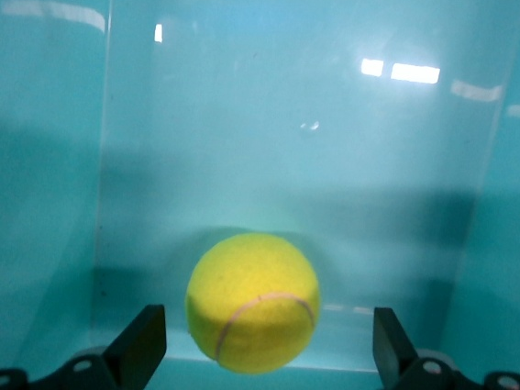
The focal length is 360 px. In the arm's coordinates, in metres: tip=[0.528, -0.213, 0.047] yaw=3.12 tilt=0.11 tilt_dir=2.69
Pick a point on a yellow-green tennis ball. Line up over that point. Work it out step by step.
Yellow-green tennis ball: pixel (253, 294)
Where the gripper would land: (272, 315)
Gap right in the image: about -0.008 m
Gap up in the image: about 0.014 m
Image right, in the arm's axes = (cos(yaw), sin(yaw)) = (cos(3.12), sin(3.12)) = (-1.000, 0.022)
Image up, in the arm's axes = (-sin(yaw), cos(yaw)) = (-0.022, -1.000)
Move = gap right * image right + gap up * image up = -0.008 * (-1.000, 0.022) + 0.014 * (-0.022, -1.000) = (0.008, -0.014) m
Target = tip + move = (0.528, -0.213) + (0.008, -0.014) = (0.536, -0.227) m
Distance to move = sqrt(0.008^2 + (-0.014)^2) = 0.016 m
Lined up to begin with (within 0.02 m)? 0.016 < 0.02, so yes
